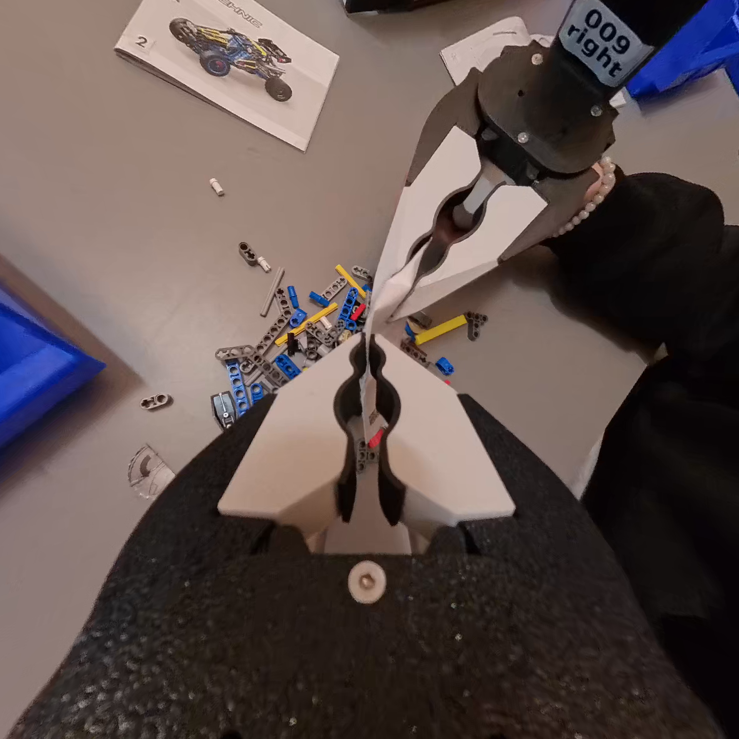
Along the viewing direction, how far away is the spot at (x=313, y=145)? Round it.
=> 25 centimeters.
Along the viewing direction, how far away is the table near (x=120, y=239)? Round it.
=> 20 centimeters.
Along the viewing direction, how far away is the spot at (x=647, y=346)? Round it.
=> 36 centimeters.
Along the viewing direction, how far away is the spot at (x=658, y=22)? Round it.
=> 12 centimeters.
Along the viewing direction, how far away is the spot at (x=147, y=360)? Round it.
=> 20 centimeters.
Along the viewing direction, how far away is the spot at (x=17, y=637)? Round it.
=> 16 centimeters.
